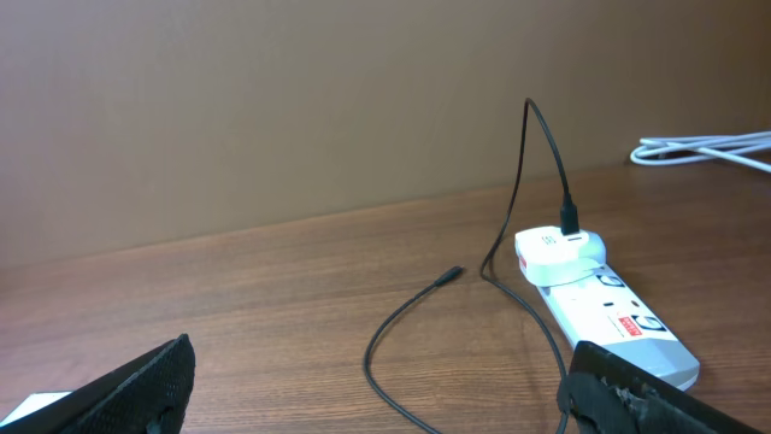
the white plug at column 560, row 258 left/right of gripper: right
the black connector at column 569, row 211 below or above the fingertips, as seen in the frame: above
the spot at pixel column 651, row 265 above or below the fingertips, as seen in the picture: above
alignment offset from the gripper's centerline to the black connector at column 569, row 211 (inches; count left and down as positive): [-6.4, 2.6]
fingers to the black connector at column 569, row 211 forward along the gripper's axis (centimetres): 23.9
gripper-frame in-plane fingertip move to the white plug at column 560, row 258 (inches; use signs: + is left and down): [-5.9, 3.9]
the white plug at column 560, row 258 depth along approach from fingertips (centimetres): 21.4
